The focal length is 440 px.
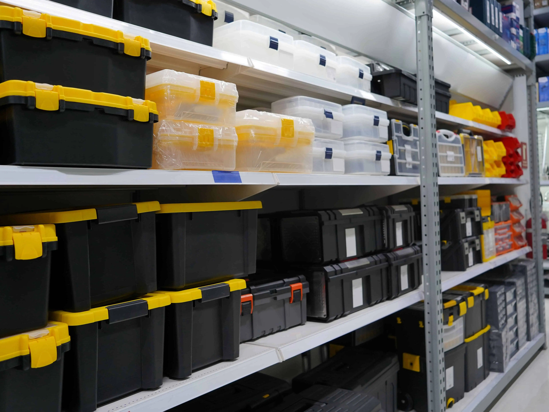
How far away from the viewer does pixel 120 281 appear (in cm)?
113

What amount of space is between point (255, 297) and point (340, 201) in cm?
116

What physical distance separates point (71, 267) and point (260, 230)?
1156 mm

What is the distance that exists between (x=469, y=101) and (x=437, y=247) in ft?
7.66

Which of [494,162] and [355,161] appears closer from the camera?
[355,161]

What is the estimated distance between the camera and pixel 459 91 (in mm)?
3651

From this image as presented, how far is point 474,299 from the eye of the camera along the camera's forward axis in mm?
2869

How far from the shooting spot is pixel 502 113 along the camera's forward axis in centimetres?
372

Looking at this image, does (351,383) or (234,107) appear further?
(351,383)

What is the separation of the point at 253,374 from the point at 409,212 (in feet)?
3.91

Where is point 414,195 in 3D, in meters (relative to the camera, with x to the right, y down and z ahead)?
(1.07, -0.08, 3.41)

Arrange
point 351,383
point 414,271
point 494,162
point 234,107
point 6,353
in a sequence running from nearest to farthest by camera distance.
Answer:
point 6,353 < point 234,107 < point 351,383 < point 414,271 < point 494,162

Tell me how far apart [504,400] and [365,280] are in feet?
5.42

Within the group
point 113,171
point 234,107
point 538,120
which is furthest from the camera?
point 538,120

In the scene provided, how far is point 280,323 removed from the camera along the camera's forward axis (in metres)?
1.70

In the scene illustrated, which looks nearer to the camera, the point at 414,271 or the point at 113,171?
the point at 113,171

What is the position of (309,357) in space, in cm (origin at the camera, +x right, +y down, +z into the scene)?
(21, 92, 268)

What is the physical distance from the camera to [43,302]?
0.93m

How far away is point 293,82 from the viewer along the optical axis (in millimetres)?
1822

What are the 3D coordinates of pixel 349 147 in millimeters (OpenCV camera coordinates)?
(354, -276, 2099)

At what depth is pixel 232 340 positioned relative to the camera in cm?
138

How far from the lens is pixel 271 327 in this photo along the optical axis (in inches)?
65.4

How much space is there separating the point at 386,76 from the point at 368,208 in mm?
703
